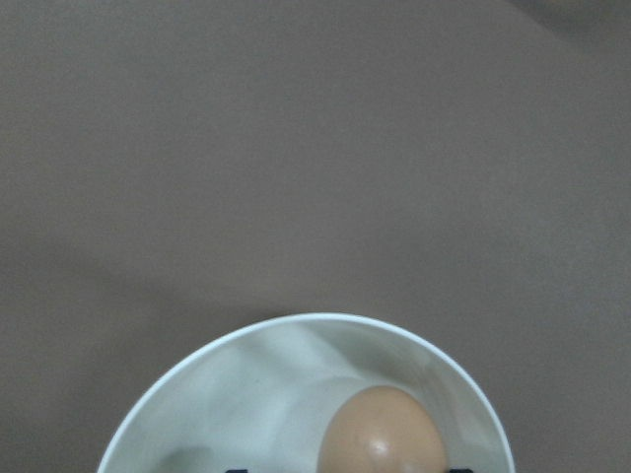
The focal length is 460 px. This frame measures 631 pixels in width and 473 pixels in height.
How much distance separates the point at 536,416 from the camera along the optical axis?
7.27 inches

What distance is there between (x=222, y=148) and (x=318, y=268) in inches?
2.17

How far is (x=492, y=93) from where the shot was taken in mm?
176

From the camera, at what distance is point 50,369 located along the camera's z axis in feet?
0.51

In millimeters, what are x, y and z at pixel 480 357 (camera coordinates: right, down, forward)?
(65, 46, 180)

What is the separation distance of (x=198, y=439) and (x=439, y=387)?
8.3 cm

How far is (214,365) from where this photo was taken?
0.15 metres

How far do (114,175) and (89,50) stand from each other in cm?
4.3

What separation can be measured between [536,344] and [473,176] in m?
0.07

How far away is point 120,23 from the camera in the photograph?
0.15m

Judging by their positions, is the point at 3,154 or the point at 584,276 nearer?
the point at 3,154

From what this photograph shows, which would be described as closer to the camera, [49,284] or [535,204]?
[49,284]

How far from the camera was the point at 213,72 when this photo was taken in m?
0.16

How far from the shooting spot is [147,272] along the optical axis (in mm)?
160

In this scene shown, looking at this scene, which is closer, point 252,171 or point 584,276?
point 252,171

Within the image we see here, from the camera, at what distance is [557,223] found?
0.598 feet

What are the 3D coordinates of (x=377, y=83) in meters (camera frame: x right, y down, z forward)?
(0.023, -0.058, 0.169)

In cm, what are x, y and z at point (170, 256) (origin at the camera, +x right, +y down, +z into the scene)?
(-5.1, 0.6, 16.1)

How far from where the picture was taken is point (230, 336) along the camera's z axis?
146 millimetres

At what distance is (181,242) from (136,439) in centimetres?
6.4

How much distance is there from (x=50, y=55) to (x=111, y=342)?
9.9cm
